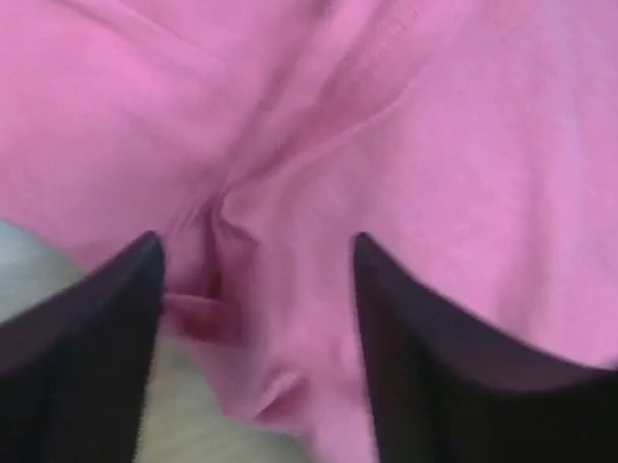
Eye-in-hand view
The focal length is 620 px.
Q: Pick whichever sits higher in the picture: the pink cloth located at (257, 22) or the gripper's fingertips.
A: In the picture, the pink cloth located at (257, 22) appears higher than the gripper's fingertips.
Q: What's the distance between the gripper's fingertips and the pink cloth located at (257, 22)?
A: It measures 8.9 centimetres.
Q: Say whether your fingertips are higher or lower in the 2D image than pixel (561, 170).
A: The fingertips are lower in the 2D image.
